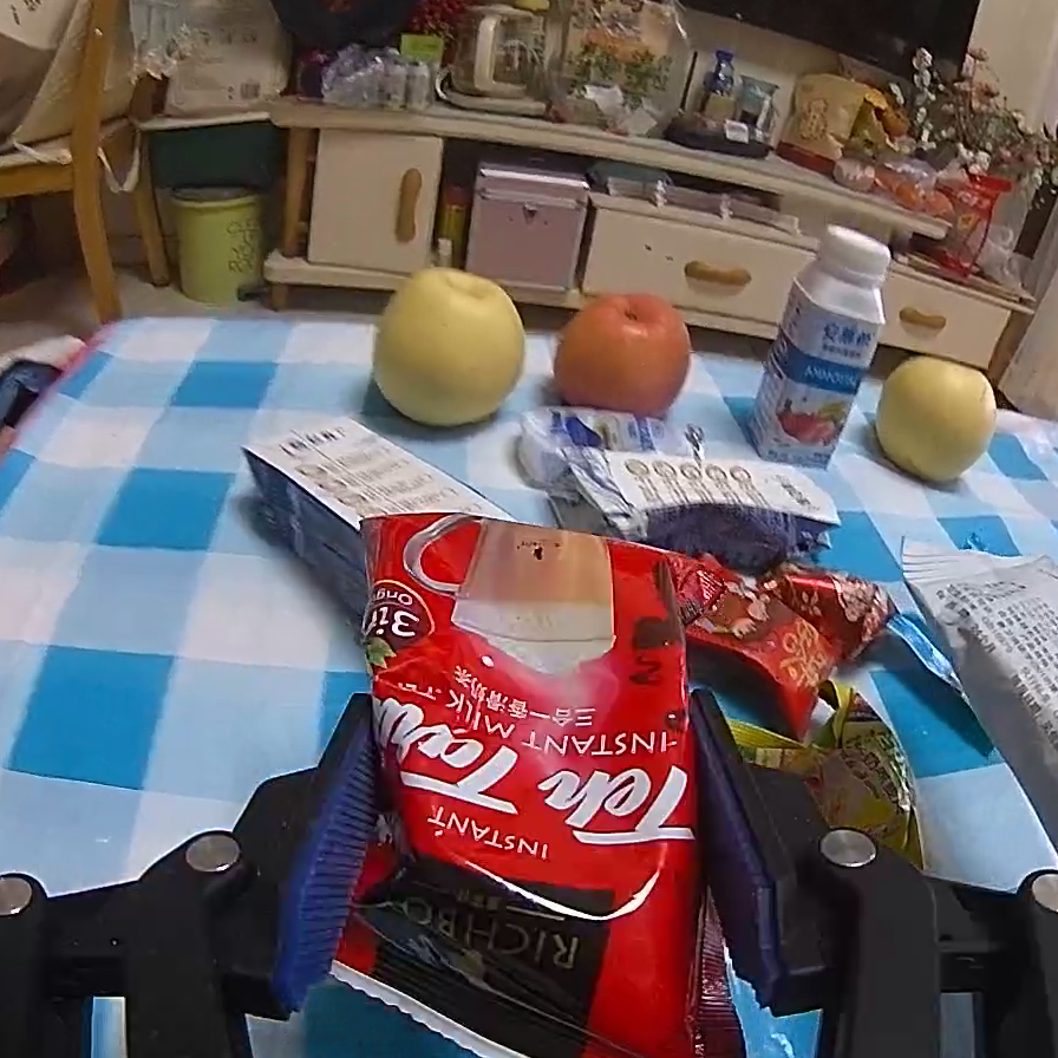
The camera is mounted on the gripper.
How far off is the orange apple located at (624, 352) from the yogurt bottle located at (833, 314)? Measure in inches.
approx. 4.5 inches
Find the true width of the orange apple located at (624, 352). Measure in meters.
approx. 0.073 meters
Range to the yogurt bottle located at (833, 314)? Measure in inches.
approx. 13.9 inches
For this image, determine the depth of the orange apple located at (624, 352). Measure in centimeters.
approx. 37.4 centimeters
